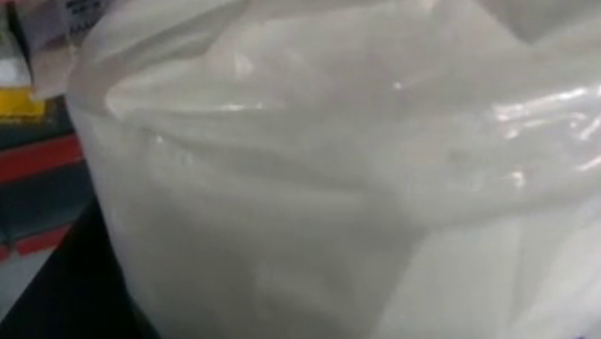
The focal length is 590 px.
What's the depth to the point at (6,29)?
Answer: Roughly 67.5 centimeters.
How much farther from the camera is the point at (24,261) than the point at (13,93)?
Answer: 41.6 centimeters farther.
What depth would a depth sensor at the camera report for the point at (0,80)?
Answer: I'd say 66.6 centimeters.
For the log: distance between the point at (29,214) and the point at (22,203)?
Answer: They're about 2.2 centimeters apart.
